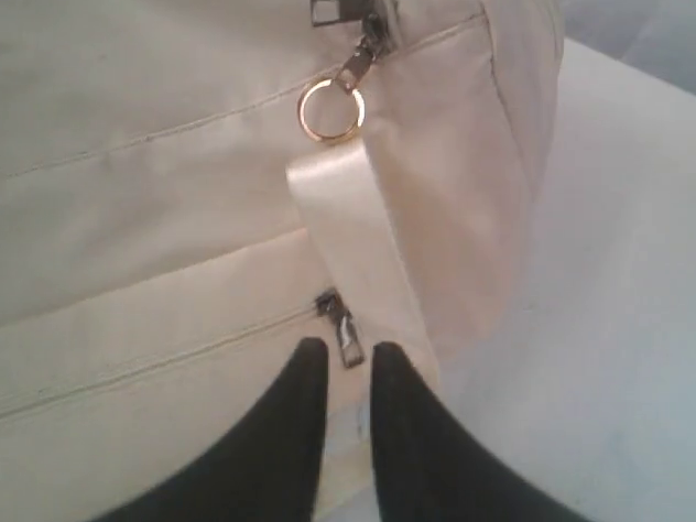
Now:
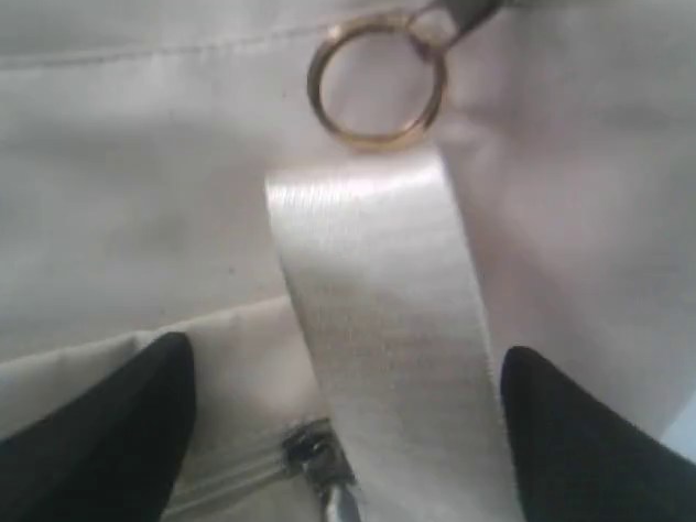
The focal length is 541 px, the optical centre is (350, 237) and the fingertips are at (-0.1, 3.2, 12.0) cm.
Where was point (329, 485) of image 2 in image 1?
[340, 318]
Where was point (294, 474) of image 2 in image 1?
[322, 314]
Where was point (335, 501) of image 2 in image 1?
[343, 325]
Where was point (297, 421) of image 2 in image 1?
[320, 289]
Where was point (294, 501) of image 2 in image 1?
[324, 328]
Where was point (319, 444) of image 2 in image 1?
[332, 300]
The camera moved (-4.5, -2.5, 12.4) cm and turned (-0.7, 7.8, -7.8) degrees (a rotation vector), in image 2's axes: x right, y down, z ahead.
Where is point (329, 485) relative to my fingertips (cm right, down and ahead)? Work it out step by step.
Match in image 1: (340, 318)
Lens distortion: small
Without the rotation = (340, 318) rotated by (0.7, -7.8, 7.8) degrees = (255, 305)
Disparity in y = 305 − 485 = -180 px
Pixels from centre = 305 − 237 = 68 px
Depth = (focal length × move down − pixels from centre × move ahead) ÷ disparity = (541 × (-2.5) − 68 × 12.4) ÷ (-180) = (-1352.5 − 843.2) ÷ (-180) = -2195.7 ÷ (-180) = 12.2 cm
Right of the camera = (x − centre x) × depth ÷ focal length = (329 − 350) × 12.2 ÷ 541 = -0.5 cm
Down from the camera = (y − centre y) × depth ÷ focal length = (485 − 237) × 12.2 ÷ 541 = 5.6 cm
Offset = (right, down, depth) − fingertips = (-0.5, 5.6, 12.2) − (-0.1, 3.2, 12.0) = (-0.4, 2.4, 0.2) cm
Between the fingers? no
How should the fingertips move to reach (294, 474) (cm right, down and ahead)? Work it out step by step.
Match in image 1: (322, 314)
Lens distortion: small
Without the rotation = (322, 314) rotated by (0.7, -7.8, 7.8) degrees = (237, 299)
Disparity in y = 299 − 474 = -175 px
Pixels from centre = 299 − 237 = 62 px
Depth = (focal length × move down − pixels from centre × move ahead) ÷ disparity = (541 × (-2.5) − 62 × 12.4) ÷ (-175) = (-1352.5 − 768.8) ÷ (-175) = -2121.3 ÷ (-175) = 12.1 cm
Right of the camera = (x − centre x) × depth ÷ focal length = (294 − 350) × 12.1 ÷ 541 = -1.3 cm
Down from the camera = (y − centre y) × depth ÷ focal length = (474 − 237) × 12.1 ÷ 541 = 5.3 cm
Offset = (right, down, depth) − fingertips = (-1.3, 5.3, 12.1) − (-0.1, 3.2, 12.0) = (-1.2, 2.1, 0.1) cm
Between the fingers? no
